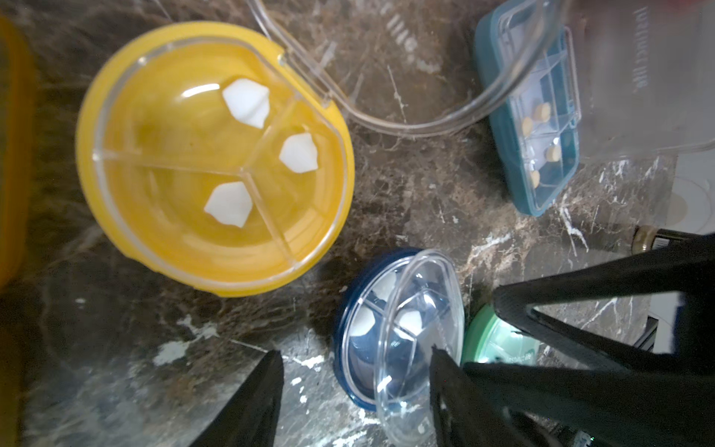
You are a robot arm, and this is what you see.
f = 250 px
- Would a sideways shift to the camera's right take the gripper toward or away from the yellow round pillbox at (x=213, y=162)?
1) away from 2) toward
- 1)
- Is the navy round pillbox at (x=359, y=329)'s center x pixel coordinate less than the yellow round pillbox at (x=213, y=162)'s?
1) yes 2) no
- 2)
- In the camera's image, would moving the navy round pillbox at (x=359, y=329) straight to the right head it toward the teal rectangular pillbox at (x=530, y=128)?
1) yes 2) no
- 1)
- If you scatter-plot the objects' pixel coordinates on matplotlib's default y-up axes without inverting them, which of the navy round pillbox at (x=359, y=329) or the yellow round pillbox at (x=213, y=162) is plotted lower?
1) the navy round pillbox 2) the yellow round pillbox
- 2)
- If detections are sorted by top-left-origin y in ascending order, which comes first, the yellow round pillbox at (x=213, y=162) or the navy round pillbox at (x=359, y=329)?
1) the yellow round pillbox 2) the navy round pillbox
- 1)
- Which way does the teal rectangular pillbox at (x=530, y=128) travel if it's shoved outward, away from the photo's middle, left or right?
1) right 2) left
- 1)
